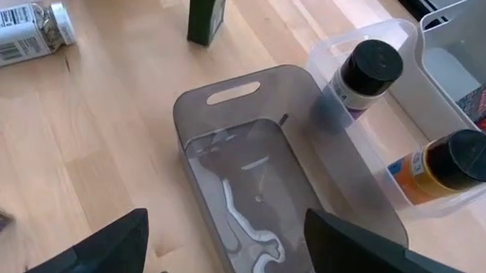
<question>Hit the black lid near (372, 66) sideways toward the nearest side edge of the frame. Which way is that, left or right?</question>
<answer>right</answer>
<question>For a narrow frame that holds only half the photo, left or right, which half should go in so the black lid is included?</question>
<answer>right</answer>
